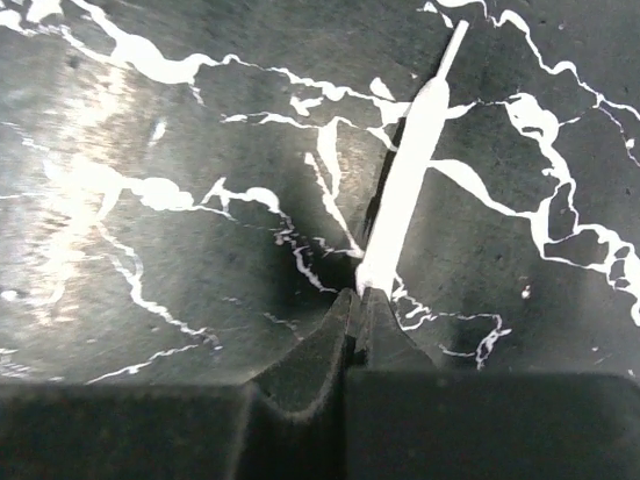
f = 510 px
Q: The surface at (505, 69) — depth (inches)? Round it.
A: 6 inches.
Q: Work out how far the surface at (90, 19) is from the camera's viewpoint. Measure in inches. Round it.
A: 5 inches.
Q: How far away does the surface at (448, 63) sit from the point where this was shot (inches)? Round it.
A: 6 inches.
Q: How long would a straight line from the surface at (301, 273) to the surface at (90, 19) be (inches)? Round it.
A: 3 inches.
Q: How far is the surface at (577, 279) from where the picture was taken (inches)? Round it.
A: 7 inches.
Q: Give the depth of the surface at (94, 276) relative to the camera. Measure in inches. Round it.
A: 6 inches.
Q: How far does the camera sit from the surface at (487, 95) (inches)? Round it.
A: 6 inches.
